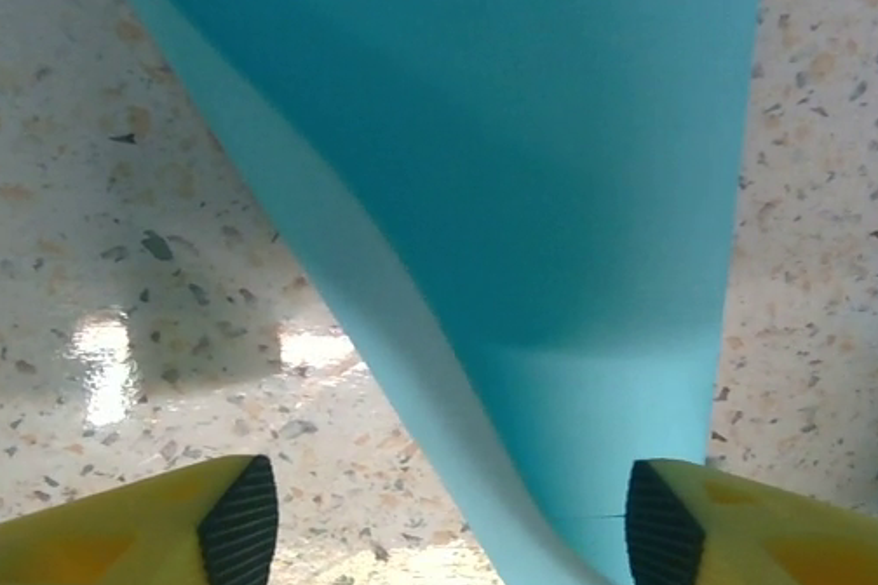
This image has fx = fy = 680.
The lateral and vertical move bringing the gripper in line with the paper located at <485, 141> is 0.5 centimetres to the right and 4.0 centimetres up.
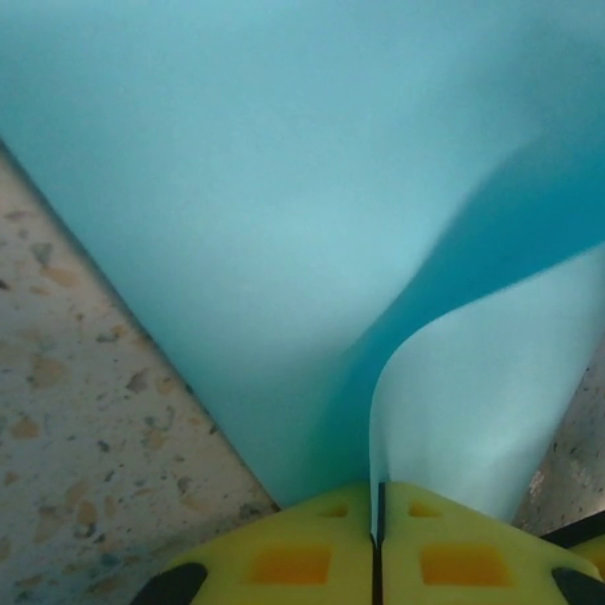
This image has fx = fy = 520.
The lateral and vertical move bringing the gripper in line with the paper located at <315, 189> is 0.9 centimetres to the left and 5.6 centimetres up.
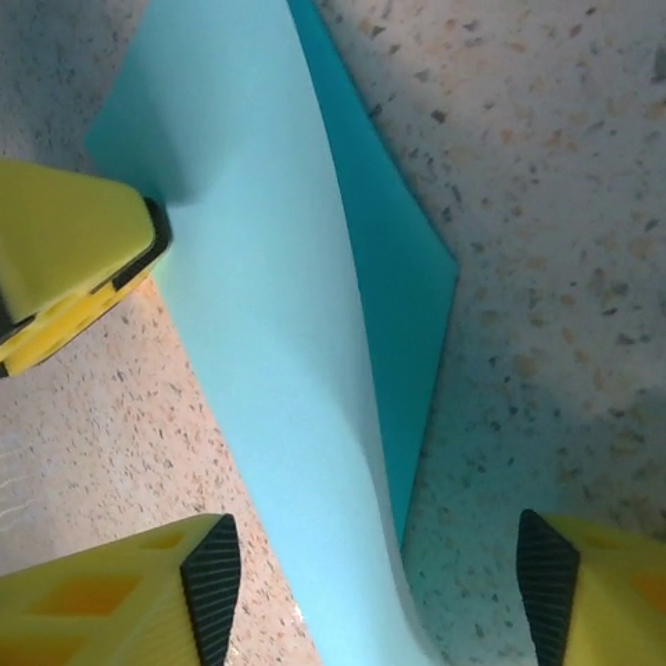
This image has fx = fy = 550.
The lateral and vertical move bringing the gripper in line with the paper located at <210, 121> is 4.1 centimetres to the left and 6.1 centimetres up.
